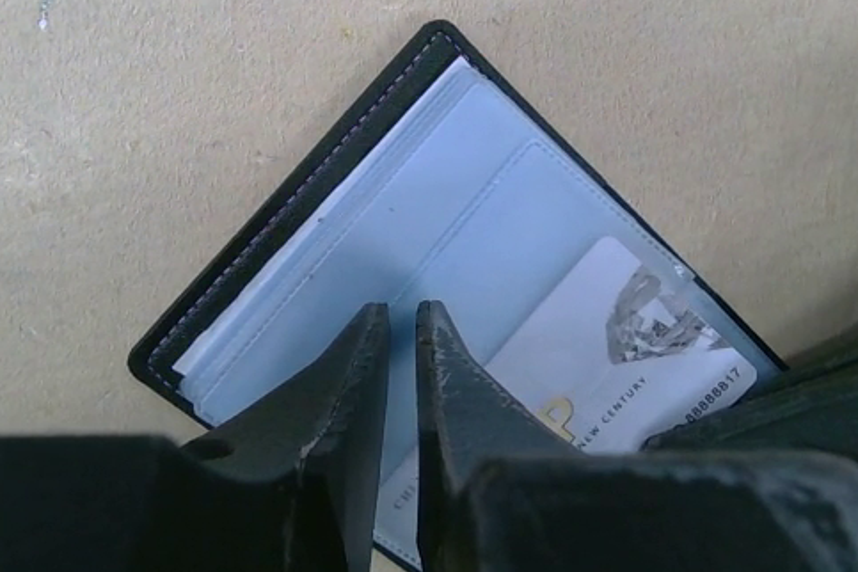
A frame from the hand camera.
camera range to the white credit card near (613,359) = 6.5 inches.
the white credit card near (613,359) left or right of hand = Right.
